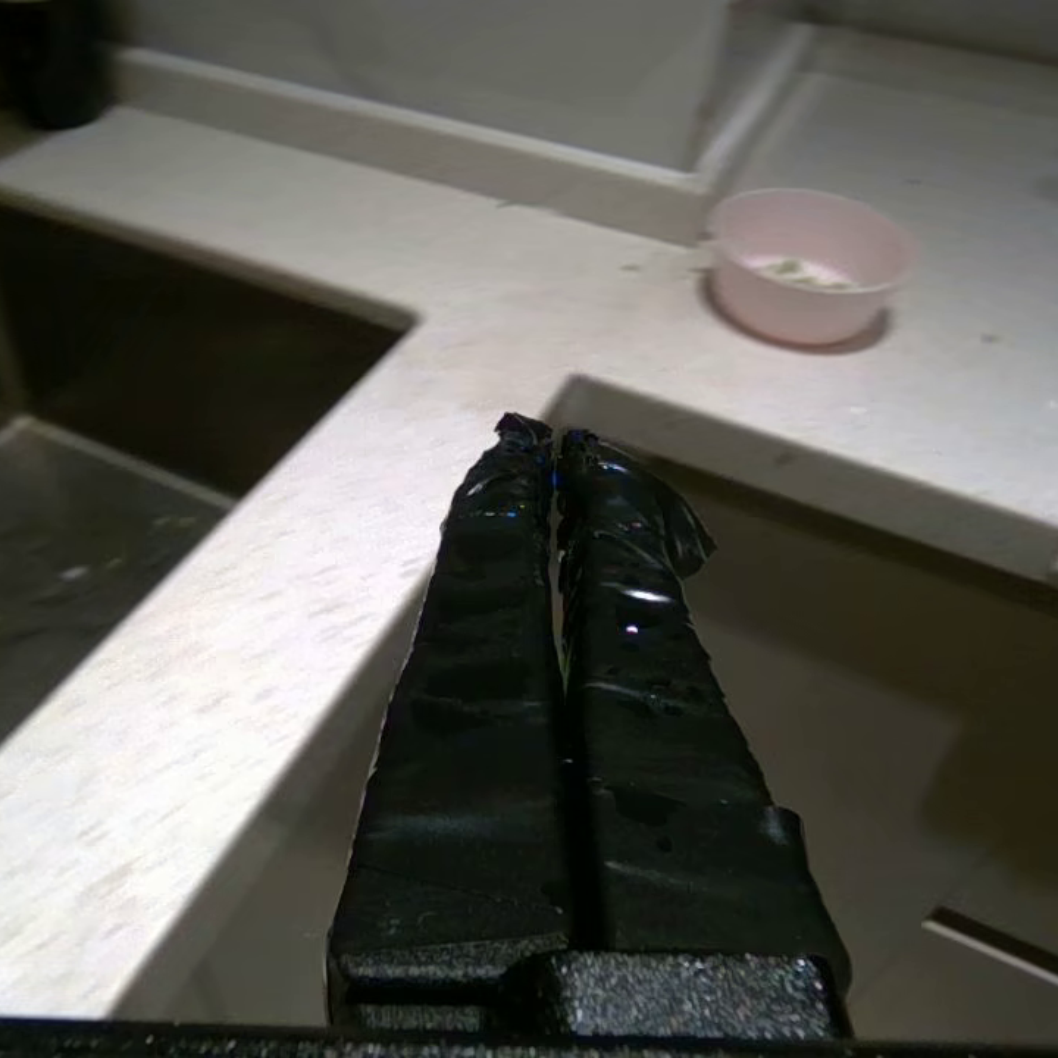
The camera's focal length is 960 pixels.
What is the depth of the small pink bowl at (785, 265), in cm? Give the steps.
Actual span ≈ 12.0 cm
Edges: (715, 261), (907, 273)
Span in pixels = sqrt((907 - 715)^2 + (273 - 261)^2) = 192 px
Depth = focal length * actual span / span in pixels = 960 * 12.0 / 192 = 60.0 cm
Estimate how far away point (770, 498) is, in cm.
55.7
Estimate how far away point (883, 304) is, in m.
0.614
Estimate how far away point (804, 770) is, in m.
0.703
